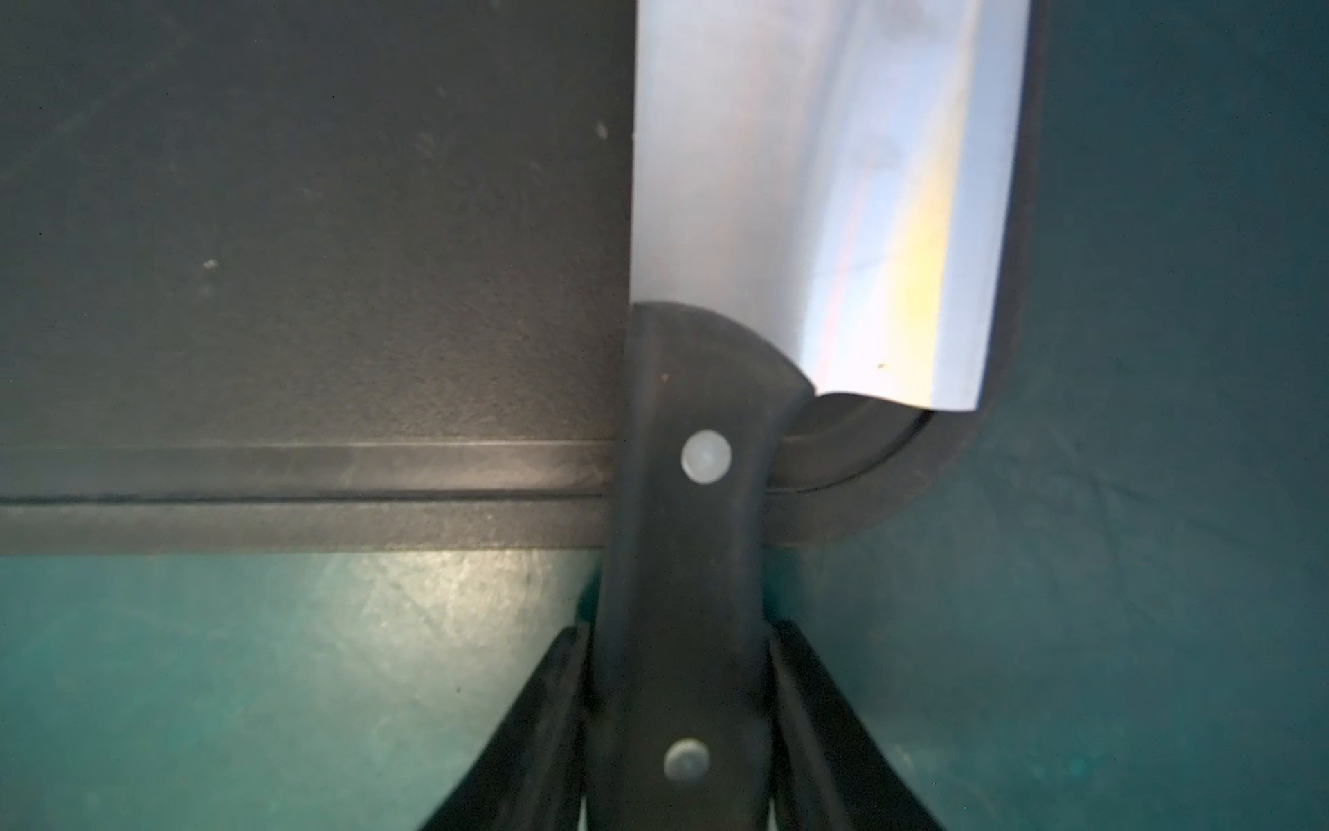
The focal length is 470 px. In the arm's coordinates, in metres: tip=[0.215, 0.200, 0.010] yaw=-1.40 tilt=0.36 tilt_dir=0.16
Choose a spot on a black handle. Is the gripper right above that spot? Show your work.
Black handle: pixel (680, 667)
Going straight down, the gripper lands at: (665, 667)
Error right in the image ≈ 0.002 m
Error up in the image ≈ 0.014 m
Image right, in the arm's axes = (cos(yaw), sin(yaw)) = (cos(-1.40), sin(-1.40)) = (0.170, -0.985)
Image up, in the arm's axes = (-sin(yaw), cos(yaw)) = (0.985, 0.170)
Move = error right · image right + error up · image up = 0.002 · (0.170, -0.985) + 0.014 · (0.985, 0.170) = (0.014, 0.000) m
Target = tip + move = (0.215, 0.200) + (0.014, 0.000) = (0.229, 0.200) m
Distance to move = √(0.014² + 0.000²) = 0.014 m
Lined up (within 0.02 m)? 0.014 < 0.02, so yes
